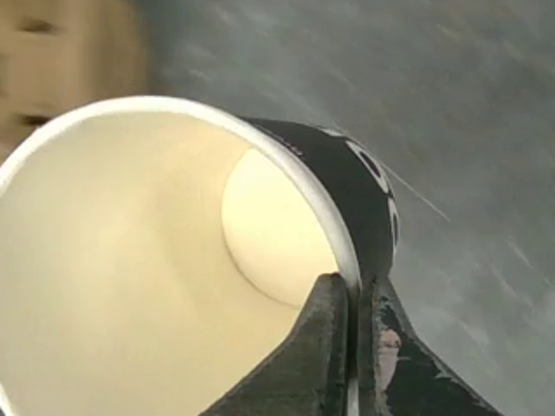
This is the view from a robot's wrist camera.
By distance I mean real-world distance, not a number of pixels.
- spatial distance point (x=206, y=254) to point (x=263, y=40): 21 centimetres
- range point (x=507, y=103) to point (x=265, y=49): 13 centimetres
- point (x=550, y=347) depth from viewpoint: 35 centimetres
- less depth (point (x=507, y=103) vs point (x=230, y=321)): Point (x=230, y=321)
- point (x=413, y=46) distance to camera: 38 centimetres
- point (x=265, y=49) camera depth: 40 centimetres
- further back: point (x=206, y=254) or point (x=263, y=40): Point (x=263, y=40)
